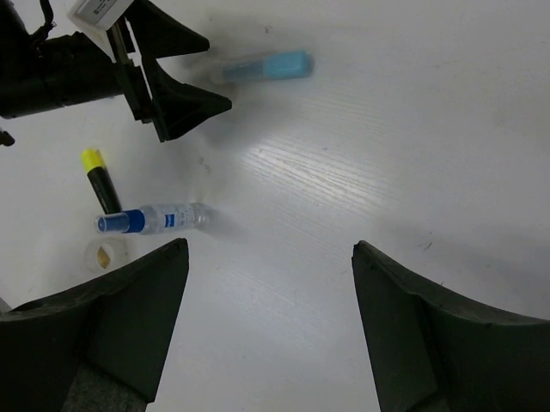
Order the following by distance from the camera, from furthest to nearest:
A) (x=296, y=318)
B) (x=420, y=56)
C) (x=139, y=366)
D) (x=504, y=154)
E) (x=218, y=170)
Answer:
1. (x=218, y=170)
2. (x=296, y=318)
3. (x=420, y=56)
4. (x=504, y=154)
5. (x=139, y=366)

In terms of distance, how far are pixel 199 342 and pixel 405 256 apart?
0.888 feet

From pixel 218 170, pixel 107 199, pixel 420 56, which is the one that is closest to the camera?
pixel 420 56

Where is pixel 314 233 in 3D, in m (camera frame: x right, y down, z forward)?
(0.032, 0.031, 0.347)

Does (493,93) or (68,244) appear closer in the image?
(493,93)

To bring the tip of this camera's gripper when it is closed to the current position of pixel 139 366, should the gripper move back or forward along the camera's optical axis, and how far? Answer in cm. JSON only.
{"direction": "back", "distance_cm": 4.9}

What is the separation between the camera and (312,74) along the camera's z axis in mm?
343

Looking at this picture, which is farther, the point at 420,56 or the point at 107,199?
the point at 107,199

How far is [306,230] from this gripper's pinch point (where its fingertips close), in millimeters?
204

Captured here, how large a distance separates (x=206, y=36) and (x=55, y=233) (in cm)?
40.0

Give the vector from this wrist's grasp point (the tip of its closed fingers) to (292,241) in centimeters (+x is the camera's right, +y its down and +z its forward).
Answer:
(1.6, 2.1, 20.8)

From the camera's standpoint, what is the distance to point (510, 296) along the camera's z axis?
0.896ft

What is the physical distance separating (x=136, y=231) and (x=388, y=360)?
285mm

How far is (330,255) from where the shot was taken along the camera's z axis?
1.114ft

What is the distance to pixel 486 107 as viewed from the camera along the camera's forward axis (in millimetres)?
277

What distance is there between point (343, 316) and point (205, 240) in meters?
0.18

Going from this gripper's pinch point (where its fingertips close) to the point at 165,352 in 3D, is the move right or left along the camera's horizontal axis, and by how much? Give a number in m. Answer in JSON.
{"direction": "left", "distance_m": 0.037}

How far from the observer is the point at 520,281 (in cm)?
27.0

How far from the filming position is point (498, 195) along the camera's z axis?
275 mm

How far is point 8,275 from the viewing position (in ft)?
2.00

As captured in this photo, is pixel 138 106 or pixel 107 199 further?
pixel 107 199

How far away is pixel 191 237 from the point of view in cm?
41.8

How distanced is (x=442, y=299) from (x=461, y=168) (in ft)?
0.79

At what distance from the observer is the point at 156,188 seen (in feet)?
1.45

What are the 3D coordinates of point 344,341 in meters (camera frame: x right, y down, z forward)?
(0.061, 0.138, 0.335)

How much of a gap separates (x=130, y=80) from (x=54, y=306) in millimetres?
266

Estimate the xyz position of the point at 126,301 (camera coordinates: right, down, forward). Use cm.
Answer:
(-4.3, 2.7, 9.2)
